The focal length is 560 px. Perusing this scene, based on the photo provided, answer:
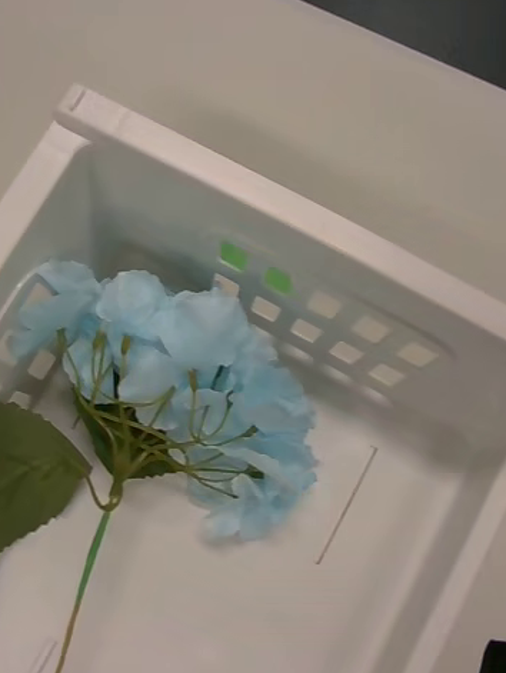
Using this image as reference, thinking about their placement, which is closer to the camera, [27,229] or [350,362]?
[27,229]

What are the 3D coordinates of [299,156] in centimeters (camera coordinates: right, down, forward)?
(2.9, -11.5, 37.1)

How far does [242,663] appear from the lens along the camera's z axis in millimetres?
292

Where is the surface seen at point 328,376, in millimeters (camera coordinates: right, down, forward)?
(43, 24, 328)

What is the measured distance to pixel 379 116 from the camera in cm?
38.2

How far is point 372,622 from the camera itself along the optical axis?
301 mm

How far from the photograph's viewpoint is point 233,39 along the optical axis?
387 millimetres

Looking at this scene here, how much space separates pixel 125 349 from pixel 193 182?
0.077 m

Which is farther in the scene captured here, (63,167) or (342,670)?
(342,670)

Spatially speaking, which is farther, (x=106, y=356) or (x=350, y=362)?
(x=350, y=362)

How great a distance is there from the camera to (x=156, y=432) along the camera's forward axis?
268 mm

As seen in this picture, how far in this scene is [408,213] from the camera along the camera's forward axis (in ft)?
1.209

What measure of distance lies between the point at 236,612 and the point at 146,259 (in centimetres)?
19.9

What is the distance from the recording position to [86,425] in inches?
11.49

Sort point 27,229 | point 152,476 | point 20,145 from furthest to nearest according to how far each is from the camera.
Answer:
1. point 20,145
2. point 152,476
3. point 27,229

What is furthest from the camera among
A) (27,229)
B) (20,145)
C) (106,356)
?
(20,145)

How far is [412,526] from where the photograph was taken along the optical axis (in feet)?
1.037

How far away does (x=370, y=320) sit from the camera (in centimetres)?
26.4

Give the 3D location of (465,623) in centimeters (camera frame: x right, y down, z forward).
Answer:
(12.3, 16.6, 31.5)

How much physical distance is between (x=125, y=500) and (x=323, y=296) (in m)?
0.158

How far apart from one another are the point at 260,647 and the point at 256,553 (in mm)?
51

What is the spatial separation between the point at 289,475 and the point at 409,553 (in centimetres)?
9.7

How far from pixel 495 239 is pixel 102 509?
29.4 cm
